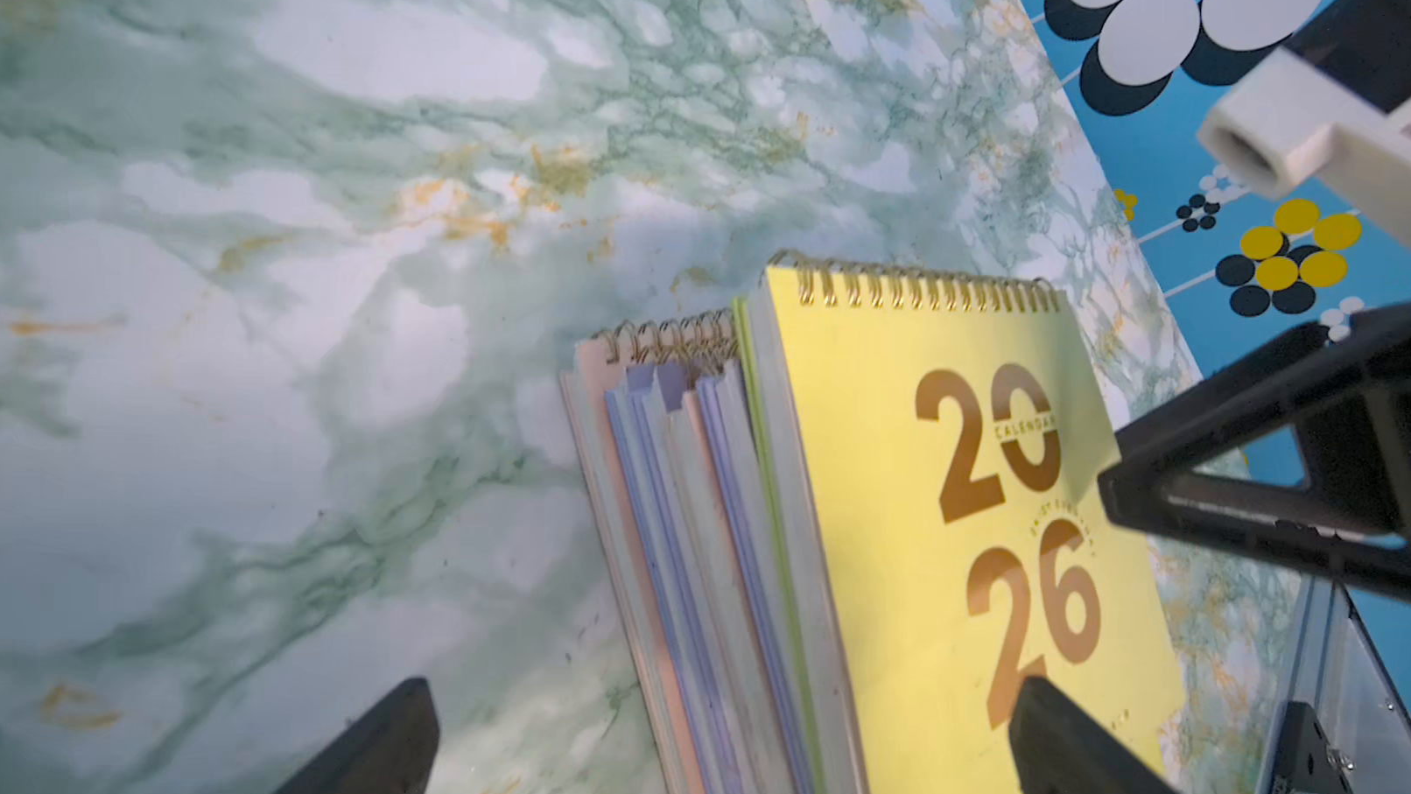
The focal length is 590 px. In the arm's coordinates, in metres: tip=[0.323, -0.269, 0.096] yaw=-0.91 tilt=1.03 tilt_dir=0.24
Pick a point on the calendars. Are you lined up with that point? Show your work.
Calendars: at (891, 521)
Spot straight below the gripper: (544, 691)
Gap right in the picture ≈ 0.050 m
Gap up in the picture ≈ 0.035 m
Picture right, in the arm's axes = (cos(yaw), sin(yaw)) = (cos(-0.91), sin(-0.91)) = (0.614, -0.790)
Picture up, in the arm's axes = (-sin(yaw), cos(yaw)) = (0.790, 0.614)
Move = gap right × picture right + gap up × picture up = 0.050 × (0.614, -0.790) + 0.035 × (0.790, 0.614) = (0.058, -0.018) m
Goal = tip + move = (0.323, -0.269) + (0.058, -0.018) = (0.381, -0.287) m
Distance to move = √(0.058² + (-0.018)²) = 0.061 m
Lined up (within 0.02 m)? 0.061 ≥ 0.02, so no
